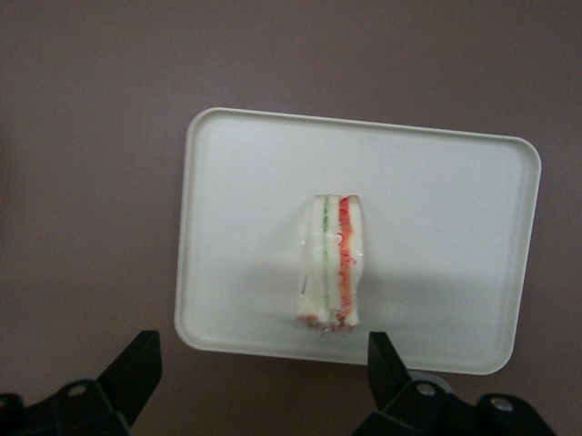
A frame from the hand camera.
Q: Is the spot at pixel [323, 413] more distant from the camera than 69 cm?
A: Nope.
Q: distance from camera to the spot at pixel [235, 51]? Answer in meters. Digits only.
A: 0.367
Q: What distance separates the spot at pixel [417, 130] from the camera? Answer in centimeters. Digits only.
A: 37.2
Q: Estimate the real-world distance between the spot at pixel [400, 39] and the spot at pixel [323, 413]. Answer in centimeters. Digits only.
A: 41.9
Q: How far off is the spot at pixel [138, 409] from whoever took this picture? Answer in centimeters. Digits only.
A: 12.7
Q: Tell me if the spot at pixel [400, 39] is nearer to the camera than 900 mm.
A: Yep.
